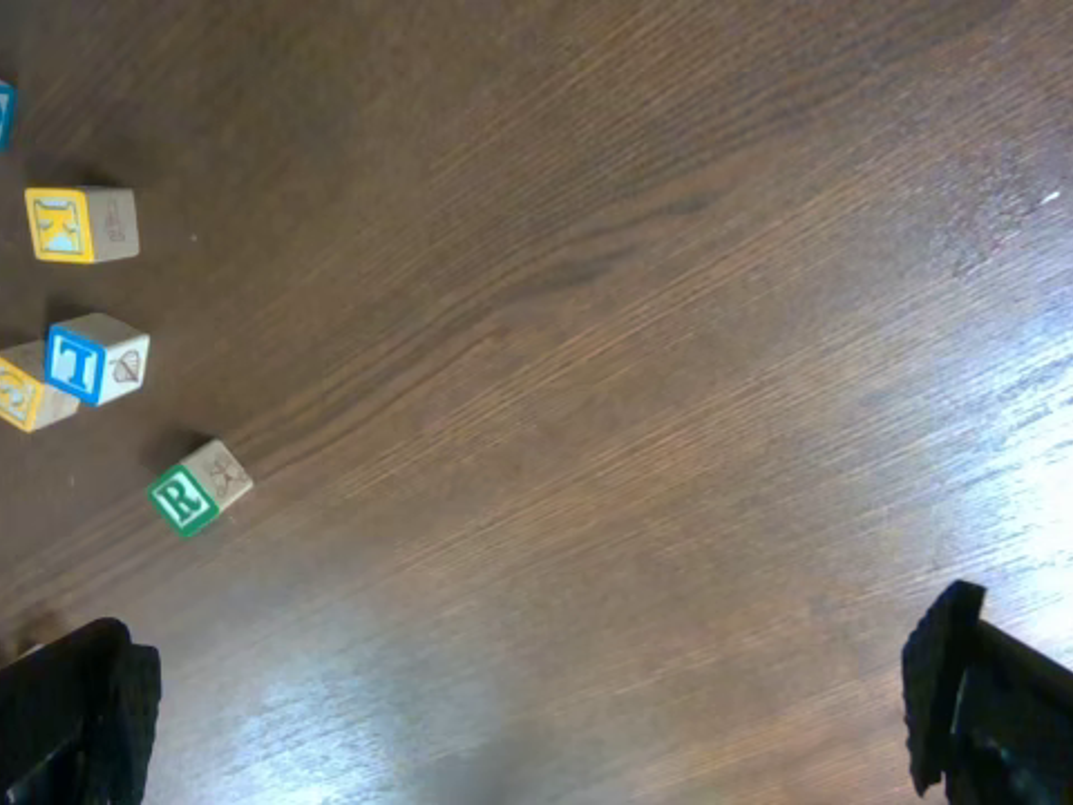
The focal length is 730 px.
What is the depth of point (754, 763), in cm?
35.0
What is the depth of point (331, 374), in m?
0.34
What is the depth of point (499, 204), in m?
0.29
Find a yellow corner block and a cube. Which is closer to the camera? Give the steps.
Yellow corner block: at (57, 204), depth ≈ 30.5 cm
Cube: at (200, 488), depth ≈ 33.7 cm
Depths: 30.5 < 33.7
Answer: yellow corner block
